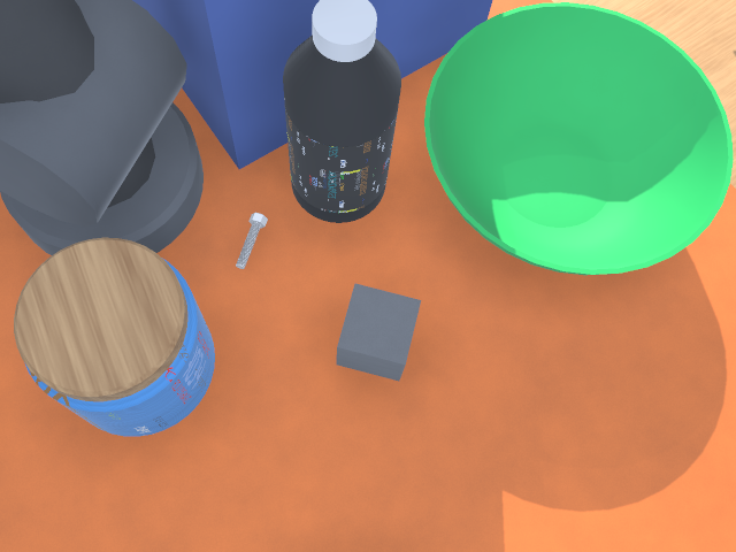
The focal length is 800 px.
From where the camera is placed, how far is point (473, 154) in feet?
1.707

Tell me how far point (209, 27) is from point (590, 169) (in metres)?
0.269

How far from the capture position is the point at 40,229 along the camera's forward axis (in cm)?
46.0

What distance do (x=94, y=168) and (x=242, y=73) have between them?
9.6 centimetres

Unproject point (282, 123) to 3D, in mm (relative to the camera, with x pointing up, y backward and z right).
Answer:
(95, -503, -54)

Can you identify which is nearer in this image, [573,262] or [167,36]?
[167,36]

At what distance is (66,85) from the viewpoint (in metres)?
0.377

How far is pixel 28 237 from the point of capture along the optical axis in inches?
19.50

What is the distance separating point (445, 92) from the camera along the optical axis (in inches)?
19.49

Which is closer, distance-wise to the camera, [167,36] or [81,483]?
[167,36]

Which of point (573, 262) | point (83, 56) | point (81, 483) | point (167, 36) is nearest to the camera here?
point (83, 56)

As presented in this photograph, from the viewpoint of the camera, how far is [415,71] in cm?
55.3

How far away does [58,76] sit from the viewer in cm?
37.1

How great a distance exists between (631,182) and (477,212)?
110 millimetres

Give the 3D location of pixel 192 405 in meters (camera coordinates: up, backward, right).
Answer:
(-0.072, -0.450, -0.098)

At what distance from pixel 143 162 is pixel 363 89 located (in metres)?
0.145

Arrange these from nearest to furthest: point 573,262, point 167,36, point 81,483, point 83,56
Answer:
point 83,56 → point 167,36 → point 81,483 → point 573,262

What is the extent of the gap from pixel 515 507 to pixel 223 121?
28.1 cm

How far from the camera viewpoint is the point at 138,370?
0.372 m

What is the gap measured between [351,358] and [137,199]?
6.14 inches

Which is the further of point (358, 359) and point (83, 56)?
point (358, 359)

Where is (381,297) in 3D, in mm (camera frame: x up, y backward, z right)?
(-12, -452, 7)

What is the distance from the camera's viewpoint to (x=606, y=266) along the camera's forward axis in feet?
1.529
